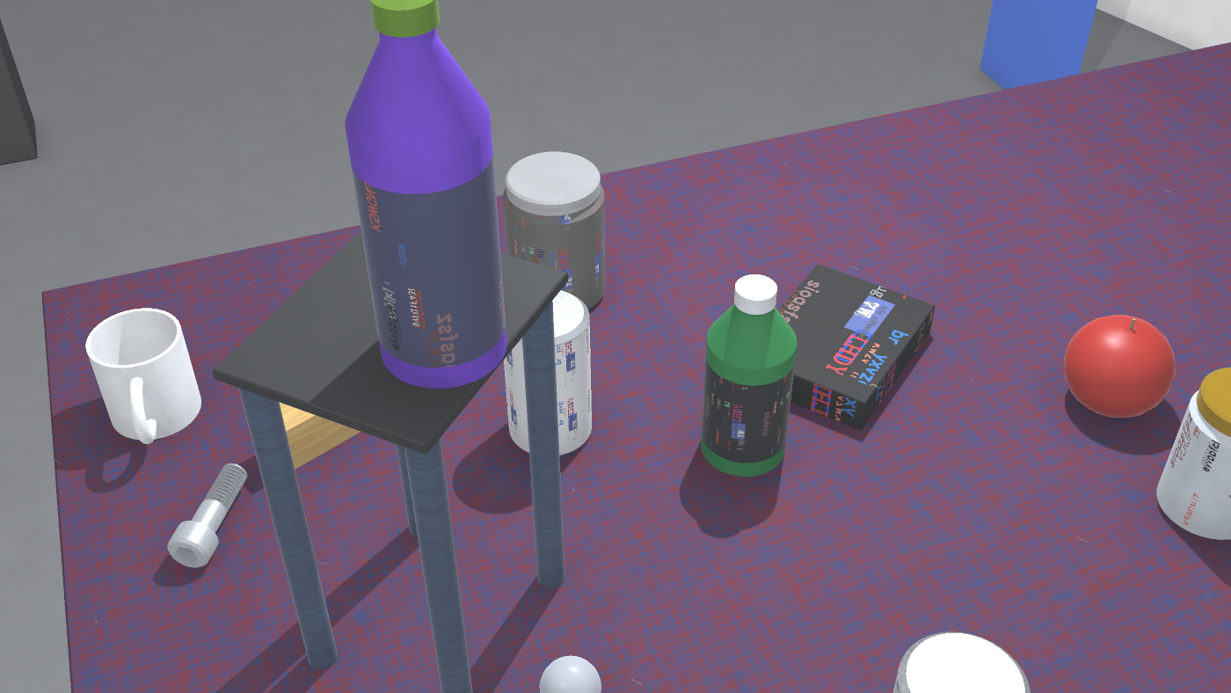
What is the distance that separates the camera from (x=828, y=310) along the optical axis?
1.127m

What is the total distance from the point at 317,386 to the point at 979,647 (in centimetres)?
40.5

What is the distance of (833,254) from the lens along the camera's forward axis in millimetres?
1240

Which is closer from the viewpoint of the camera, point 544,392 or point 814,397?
point 544,392

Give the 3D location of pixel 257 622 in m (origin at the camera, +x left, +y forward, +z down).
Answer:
(0.249, 0.921, 0.191)

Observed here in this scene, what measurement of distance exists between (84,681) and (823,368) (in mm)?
591

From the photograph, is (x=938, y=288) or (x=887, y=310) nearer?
(x=887, y=310)

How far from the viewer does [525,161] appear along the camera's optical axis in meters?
1.135

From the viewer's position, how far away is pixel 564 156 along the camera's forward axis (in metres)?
1.140

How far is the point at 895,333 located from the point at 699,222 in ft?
0.842

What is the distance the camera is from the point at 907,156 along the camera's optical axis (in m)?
1.367

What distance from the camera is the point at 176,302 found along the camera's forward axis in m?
1.188

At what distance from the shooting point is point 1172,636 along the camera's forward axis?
909 mm

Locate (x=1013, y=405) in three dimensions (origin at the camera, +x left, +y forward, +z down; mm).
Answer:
(-325, 1083, 48)

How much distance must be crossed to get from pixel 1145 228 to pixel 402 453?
76.5 centimetres

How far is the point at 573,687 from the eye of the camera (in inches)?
32.94

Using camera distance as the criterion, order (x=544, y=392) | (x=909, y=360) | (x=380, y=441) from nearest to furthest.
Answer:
(x=544, y=392) < (x=380, y=441) < (x=909, y=360)
